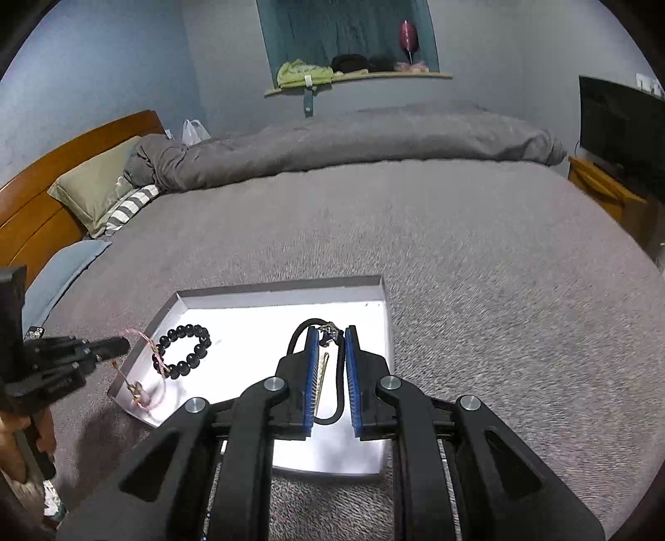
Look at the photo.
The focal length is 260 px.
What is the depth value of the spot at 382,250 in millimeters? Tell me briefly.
352 mm, roughly.
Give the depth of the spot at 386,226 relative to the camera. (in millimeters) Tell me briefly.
Roughly 400 mm from the viewpoint.
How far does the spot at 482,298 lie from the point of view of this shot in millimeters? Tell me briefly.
I'd estimate 244 mm.
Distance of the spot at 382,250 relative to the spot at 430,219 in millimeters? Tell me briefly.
Somewhere around 112 mm.
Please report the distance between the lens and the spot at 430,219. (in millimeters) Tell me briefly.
I'd say 390 mm.
